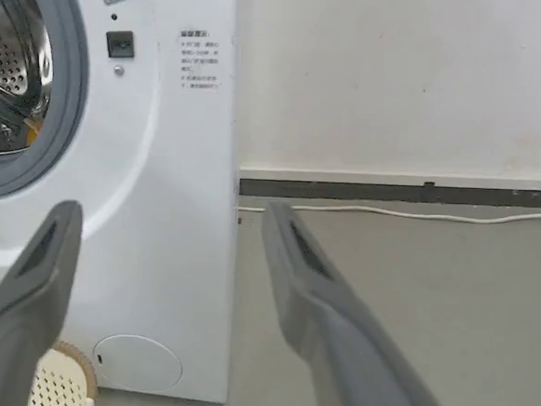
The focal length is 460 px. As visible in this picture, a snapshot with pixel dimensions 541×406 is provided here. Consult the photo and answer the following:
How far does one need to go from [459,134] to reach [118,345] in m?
0.780

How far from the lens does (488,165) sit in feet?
3.417

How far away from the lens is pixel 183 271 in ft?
1.547

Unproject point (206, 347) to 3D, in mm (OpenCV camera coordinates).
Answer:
(-75, 170, 536)

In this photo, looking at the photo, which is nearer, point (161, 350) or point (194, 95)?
point (194, 95)

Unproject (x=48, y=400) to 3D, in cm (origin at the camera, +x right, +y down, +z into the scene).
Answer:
(-27.7, 25.4, 53.7)

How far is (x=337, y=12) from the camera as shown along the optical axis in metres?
0.861

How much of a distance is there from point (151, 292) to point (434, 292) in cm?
54.2

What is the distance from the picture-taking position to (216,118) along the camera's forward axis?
37.9cm

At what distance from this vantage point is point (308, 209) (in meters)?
1.035

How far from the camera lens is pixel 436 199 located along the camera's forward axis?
1064 mm

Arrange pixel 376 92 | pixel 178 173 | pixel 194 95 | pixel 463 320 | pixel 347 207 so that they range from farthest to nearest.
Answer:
1. pixel 347 207
2. pixel 376 92
3. pixel 463 320
4. pixel 178 173
5. pixel 194 95

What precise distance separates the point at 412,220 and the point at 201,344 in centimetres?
62.7

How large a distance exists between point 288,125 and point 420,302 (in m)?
0.411

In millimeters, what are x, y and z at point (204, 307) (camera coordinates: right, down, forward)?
(-72, 115, 501)

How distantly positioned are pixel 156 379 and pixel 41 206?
0.274m

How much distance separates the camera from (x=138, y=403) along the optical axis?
610 mm

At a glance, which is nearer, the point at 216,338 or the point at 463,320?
the point at 216,338

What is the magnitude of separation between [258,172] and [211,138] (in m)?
0.645

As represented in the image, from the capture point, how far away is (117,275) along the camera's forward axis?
0.474 metres

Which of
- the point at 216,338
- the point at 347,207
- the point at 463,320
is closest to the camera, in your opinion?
the point at 216,338

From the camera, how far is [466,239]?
98.7 cm

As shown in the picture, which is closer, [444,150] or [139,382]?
[139,382]
